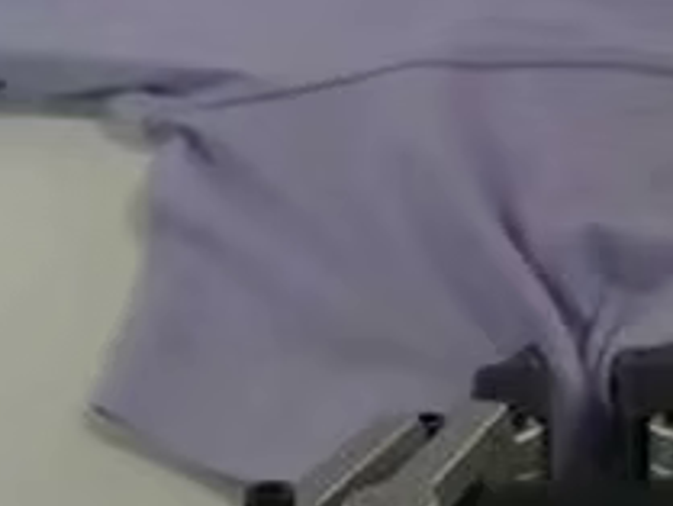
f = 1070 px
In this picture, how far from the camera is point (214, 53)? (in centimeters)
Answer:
It's about 32.8 cm away.
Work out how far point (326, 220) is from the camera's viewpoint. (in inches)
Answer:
11.3 in from the camera.
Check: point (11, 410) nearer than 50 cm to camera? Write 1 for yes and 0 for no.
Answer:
1
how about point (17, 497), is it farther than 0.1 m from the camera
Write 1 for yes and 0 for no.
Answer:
1
